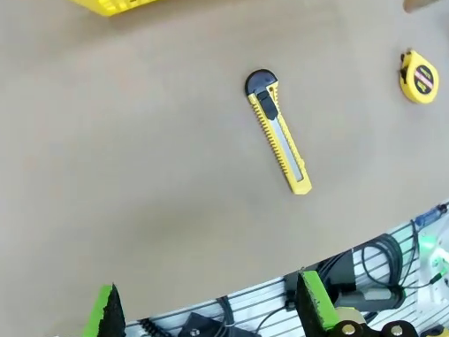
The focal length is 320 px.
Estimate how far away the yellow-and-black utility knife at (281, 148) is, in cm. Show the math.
Physical size ≈ 14.3 cm
Opposite edges: (256, 71), (297, 194)
Size in the image = √((297 - 256)² + (194 - 71)²) = 130 px
Distance = focal length × physical size / size in the image = 320 × 14.3 / 130 = 35.2 cm
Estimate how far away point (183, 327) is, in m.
0.534
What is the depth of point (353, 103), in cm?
33.9
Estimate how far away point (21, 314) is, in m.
0.374
